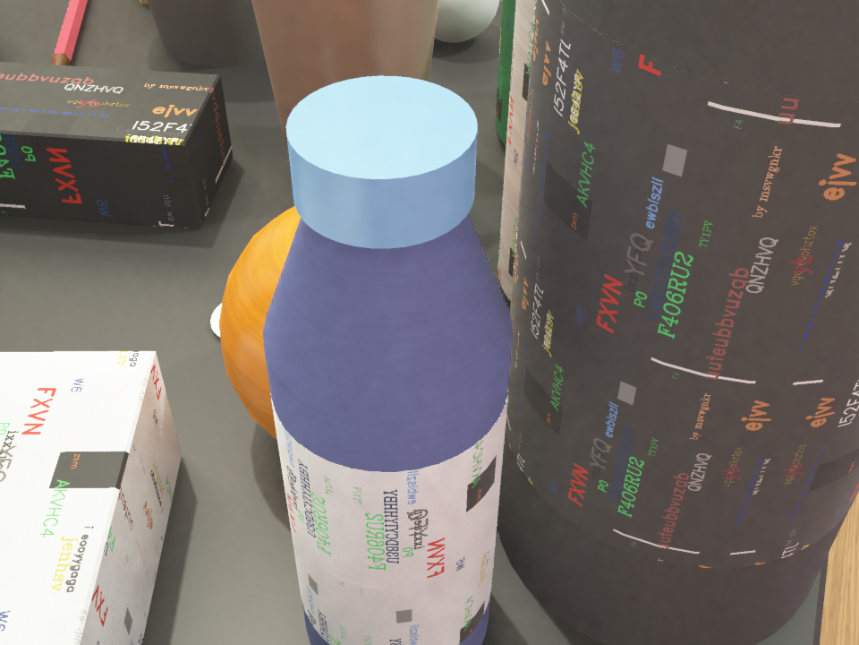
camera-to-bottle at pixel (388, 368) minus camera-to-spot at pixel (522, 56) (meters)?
-0.112
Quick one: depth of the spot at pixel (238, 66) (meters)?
0.457
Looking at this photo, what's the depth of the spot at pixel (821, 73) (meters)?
0.137
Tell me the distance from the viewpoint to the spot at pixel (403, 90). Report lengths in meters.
0.165
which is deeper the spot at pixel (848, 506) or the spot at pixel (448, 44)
spot at pixel (448, 44)
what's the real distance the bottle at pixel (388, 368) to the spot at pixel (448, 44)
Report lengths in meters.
0.338
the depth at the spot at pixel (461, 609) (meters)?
0.221
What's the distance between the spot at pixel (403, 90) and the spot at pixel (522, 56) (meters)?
0.122
